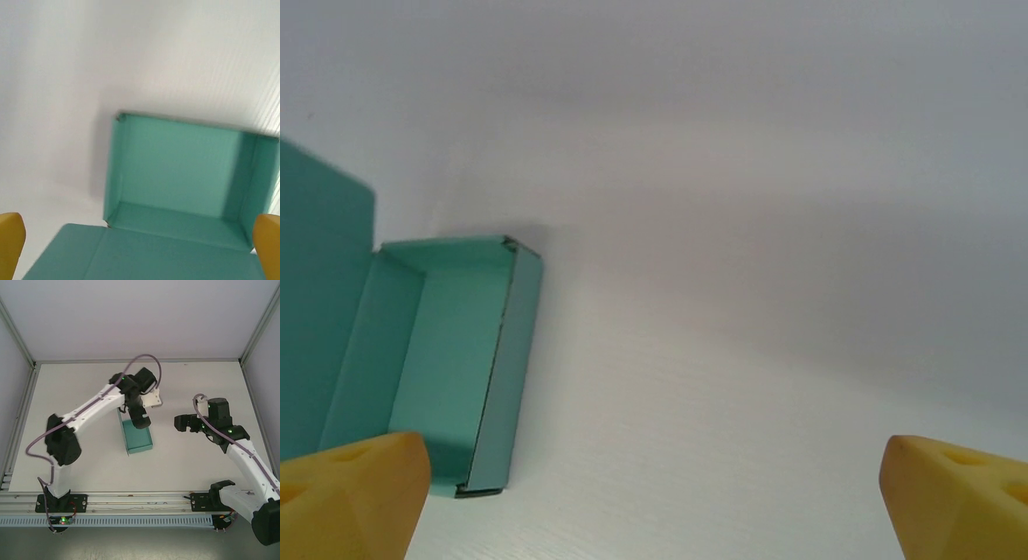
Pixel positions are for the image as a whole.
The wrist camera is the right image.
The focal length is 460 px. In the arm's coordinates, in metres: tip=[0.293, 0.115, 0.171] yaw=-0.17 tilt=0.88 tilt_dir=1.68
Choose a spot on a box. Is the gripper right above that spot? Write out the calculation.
Box: pixel (444, 362)
Going straight down, the gripper lands at: (760, 456)
Error right in the image ~ -0.202 m
Error up in the image ~ 0.061 m
Image right, in the arm's axes = (cos(yaw), sin(yaw)) = (cos(-0.17), sin(-0.17)) = (0.986, -0.169)
Image up, in the arm's axes = (-sin(yaw), cos(yaw)) = (0.169, 0.986)
Move = error right * image right + error up * image up = -0.202 * (0.986, -0.169) + 0.061 * (0.169, 0.986) = (-0.189, 0.094) m
Target = tip + move = (0.293, 0.115) + (-0.189, 0.094) = (0.104, 0.209) m
Length of the move = sqrt((-0.189)**2 + 0.094**2) = 0.211 m
Lined up (within 0.02 m)? 0.211 >= 0.02, so no
